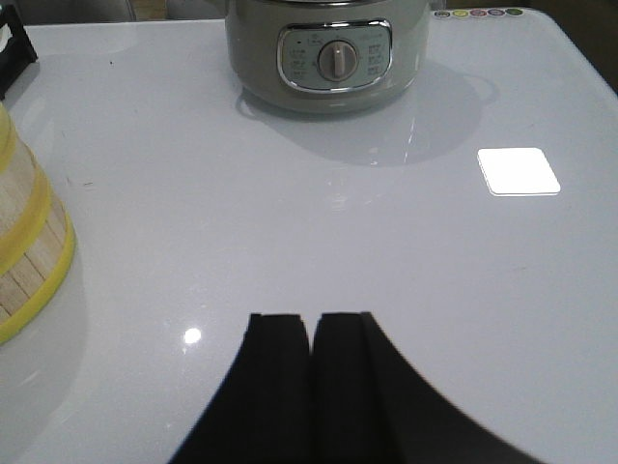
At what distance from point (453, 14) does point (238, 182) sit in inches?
19.58

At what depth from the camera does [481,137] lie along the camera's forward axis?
0.538m

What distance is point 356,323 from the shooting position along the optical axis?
11.2cm

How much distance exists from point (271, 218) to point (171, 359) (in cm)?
15.8

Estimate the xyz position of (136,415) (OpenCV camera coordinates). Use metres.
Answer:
(-0.117, 0.134, 0.331)

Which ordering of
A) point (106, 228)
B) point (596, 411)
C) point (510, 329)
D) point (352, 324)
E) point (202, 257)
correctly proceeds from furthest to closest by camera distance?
point (106, 228), point (202, 257), point (510, 329), point (596, 411), point (352, 324)

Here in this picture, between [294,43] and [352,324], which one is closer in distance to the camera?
[352,324]

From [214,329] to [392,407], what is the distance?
311 mm

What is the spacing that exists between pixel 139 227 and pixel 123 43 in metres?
0.409

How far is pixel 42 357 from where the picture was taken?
364mm

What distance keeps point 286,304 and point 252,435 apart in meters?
0.313

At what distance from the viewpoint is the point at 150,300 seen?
15.60 inches

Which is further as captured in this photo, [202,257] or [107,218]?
[107,218]

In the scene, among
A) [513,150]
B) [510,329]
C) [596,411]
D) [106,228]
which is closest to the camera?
[596,411]

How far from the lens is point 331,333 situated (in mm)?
110

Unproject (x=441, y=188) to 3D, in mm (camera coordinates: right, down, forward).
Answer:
(137, -33, 479)

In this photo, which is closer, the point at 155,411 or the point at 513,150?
the point at 155,411

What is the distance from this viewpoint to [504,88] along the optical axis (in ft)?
2.001

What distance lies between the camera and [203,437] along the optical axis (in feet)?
0.237

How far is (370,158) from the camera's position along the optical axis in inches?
20.41

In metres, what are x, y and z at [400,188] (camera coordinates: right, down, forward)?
(0.095, -0.032, 0.479)

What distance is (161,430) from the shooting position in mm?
323

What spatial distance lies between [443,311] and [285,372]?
0.310 m
